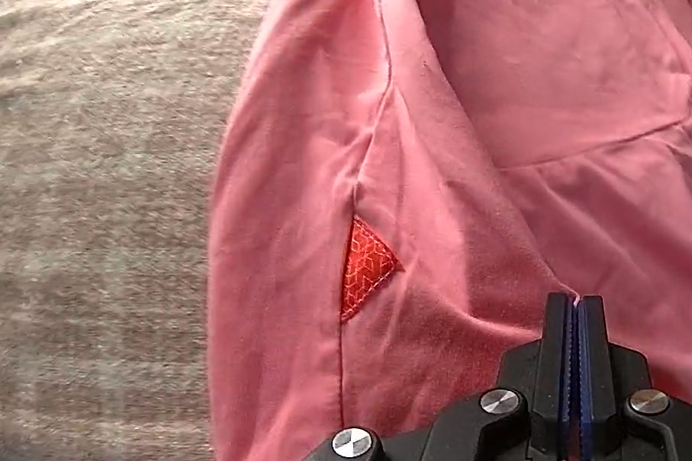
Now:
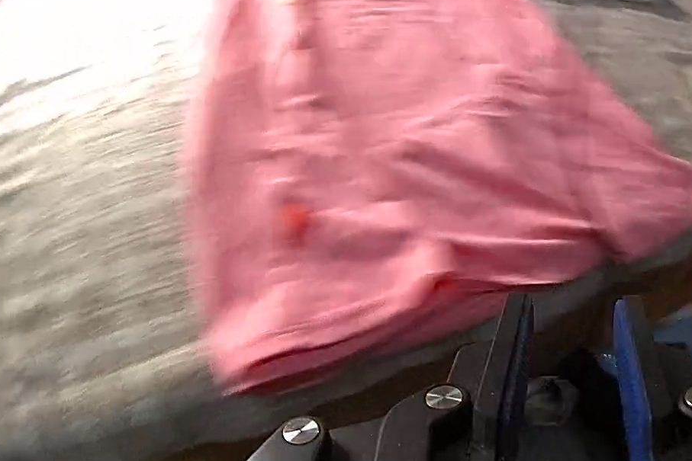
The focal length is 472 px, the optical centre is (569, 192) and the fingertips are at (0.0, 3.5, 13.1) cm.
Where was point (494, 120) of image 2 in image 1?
[686, 162]
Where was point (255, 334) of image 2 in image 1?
[285, 444]
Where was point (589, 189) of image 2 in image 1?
out of view
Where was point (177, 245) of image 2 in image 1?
[196, 252]
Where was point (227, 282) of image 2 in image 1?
[257, 342]
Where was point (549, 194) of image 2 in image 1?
out of view
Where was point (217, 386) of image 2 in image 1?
out of view
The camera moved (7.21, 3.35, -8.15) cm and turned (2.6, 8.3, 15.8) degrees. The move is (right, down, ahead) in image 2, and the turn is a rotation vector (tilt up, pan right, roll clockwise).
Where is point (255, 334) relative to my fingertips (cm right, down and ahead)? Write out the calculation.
In image 1: (285, 444)
Lens distortion: too large to triangulate
Depth by eye ≈ 16.7 cm
Right of the camera ≈ -13.9 cm
Down from the camera ≈ 6.3 cm
From the fingertips = (right, down, depth) - fingertips = (-13.9, 6.3, 16.7) - (0.0, 3.5, 13.1) = (-13.9, 2.8, 3.6) cm
Between the fingers? no
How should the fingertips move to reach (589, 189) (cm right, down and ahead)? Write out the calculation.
In image 1: out of view, so can't triangulate
Depth by eye ≈ 31.1 cm
Right of the camera = (x - centre x) * depth / focal length = (589 - 569) * 31.1 / 472 = 1.3 cm
Down from the camera = (y - centre y) * depth / focal length = (189 - 192) * 31.1 / 472 = -0.2 cm
From the fingertips = (right, down, depth) - fingertips = (1.3, -0.2, 31.1) - (0.0, 3.5, 13.1) = (1.3, -3.7, 18.0) cm
Between the fingers? no
